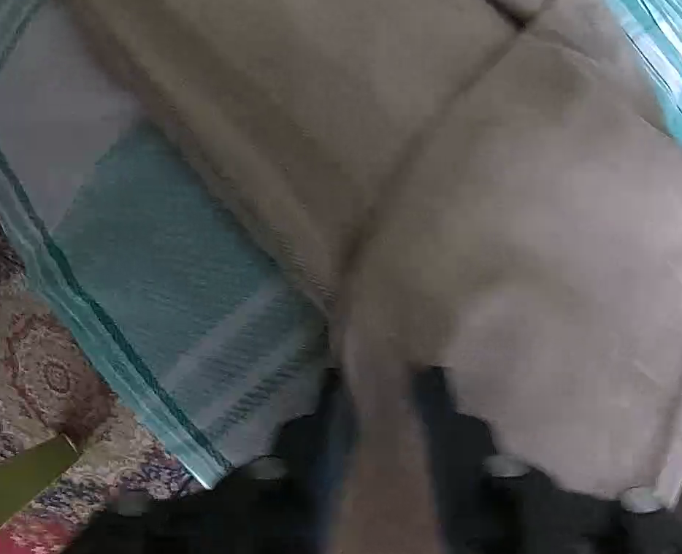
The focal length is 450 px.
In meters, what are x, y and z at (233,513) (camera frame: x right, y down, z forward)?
(-0.018, 0.039, 0.065)

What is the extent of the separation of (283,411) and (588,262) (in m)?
0.113

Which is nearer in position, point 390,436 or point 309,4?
point 390,436

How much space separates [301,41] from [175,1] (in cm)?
4.5

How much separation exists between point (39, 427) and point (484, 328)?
0.556 m

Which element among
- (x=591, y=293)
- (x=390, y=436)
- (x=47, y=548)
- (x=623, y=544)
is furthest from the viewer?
(x=47, y=548)

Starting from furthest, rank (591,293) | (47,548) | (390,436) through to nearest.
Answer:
(47,548), (591,293), (390,436)

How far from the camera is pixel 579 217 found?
14.1 centimetres

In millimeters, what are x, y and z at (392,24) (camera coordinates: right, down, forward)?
(20, -105, 165)

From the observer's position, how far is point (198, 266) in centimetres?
12.5

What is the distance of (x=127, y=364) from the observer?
141mm

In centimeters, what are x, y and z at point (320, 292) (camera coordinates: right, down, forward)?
(-0.6, 0.4, 12.6)

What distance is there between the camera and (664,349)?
0.139m

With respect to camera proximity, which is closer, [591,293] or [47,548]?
[591,293]

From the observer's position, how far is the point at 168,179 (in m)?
0.122

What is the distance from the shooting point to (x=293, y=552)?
6.5 centimetres

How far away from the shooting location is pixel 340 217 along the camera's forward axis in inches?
5.08

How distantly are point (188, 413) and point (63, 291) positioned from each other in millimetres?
65

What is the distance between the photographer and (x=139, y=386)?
14.3 centimetres

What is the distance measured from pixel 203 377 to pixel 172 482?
456mm

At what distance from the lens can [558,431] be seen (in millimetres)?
118

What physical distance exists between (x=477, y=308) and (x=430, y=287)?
15 millimetres

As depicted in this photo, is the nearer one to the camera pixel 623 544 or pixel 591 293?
pixel 623 544
